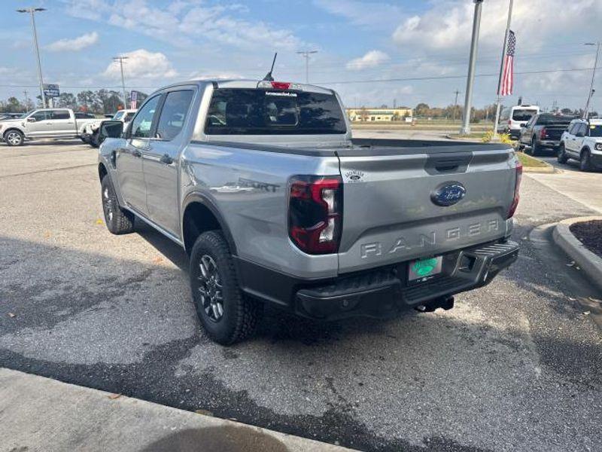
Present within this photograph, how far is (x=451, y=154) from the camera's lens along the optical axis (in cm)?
290

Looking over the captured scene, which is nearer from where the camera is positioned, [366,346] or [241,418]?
[241,418]

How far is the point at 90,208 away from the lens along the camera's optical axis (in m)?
8.55

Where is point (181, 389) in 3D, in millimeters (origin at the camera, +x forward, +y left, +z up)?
(2959, 771, -1057)

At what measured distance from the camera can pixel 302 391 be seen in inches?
117

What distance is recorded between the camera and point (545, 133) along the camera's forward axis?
1875cm

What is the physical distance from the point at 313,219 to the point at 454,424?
1457 mm

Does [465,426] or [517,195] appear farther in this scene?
[517,195]

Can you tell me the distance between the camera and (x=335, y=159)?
245cm

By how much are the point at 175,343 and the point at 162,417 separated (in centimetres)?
95

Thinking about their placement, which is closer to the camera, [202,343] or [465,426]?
[465,426]

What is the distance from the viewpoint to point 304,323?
3.89 m

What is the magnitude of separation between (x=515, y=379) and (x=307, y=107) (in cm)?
305

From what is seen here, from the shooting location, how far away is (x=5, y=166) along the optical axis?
15.6 metres

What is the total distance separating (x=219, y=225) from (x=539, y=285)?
344 cm

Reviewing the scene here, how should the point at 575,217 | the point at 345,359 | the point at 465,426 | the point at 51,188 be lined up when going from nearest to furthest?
1. the point at 465,426
2. the point at 345,359
3. the point at 575,217
4. the point at 51,188

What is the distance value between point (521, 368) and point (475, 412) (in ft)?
2.29

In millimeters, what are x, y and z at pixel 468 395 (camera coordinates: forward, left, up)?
(2939, -1075, -1084)

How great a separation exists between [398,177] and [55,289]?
3.72 metres

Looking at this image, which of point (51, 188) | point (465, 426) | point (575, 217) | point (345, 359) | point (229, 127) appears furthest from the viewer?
point (51, 188)

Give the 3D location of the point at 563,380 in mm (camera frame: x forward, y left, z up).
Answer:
(3080, -1764, -1040)

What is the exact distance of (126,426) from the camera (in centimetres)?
259

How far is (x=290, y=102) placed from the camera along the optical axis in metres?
4.47
